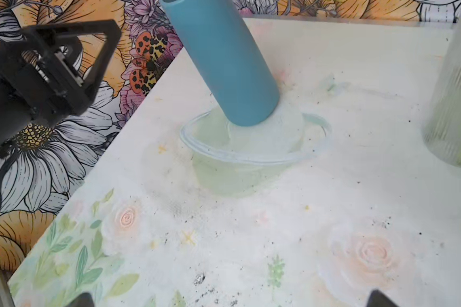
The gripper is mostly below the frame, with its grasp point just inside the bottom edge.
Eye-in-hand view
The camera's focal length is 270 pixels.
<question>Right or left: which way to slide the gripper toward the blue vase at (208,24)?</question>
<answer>Left</answer>
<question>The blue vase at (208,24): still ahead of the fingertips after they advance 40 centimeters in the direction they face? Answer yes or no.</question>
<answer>No</answer>
